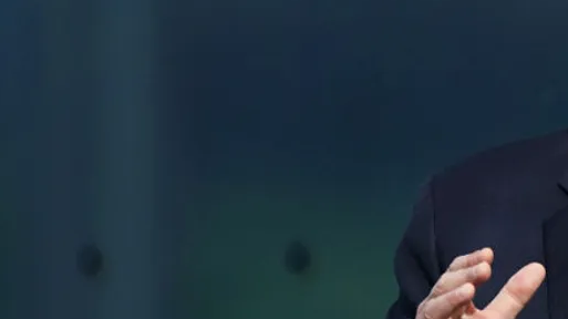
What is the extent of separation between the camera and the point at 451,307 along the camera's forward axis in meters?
3.84

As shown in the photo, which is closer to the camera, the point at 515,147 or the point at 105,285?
the point at 515,147

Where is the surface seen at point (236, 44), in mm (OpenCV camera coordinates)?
(-91, -219, 6558)

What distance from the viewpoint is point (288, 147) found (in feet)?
21.7

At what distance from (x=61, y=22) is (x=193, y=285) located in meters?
0.58

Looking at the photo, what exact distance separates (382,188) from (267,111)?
0.94 feet

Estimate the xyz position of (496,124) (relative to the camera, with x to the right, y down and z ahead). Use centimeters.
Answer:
(41, -7, 665)

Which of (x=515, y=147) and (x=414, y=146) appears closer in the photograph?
(x=515, y=147)

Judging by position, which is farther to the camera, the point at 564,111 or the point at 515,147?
the point at 564,111

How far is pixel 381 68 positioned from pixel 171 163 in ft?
1.46

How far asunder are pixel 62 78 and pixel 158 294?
468mm

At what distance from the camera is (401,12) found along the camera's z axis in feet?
21.7

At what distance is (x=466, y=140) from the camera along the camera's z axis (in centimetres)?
666

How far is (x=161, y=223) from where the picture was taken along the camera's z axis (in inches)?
261

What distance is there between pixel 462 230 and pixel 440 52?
1.93 meters

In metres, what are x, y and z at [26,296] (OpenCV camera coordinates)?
(-0.49, 0.26, 6.60)

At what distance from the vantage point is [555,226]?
4637 mm

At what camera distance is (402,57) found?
21.7 feet

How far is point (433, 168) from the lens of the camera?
6689 mm

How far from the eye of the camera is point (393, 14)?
661 cm

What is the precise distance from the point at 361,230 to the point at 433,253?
203 cm
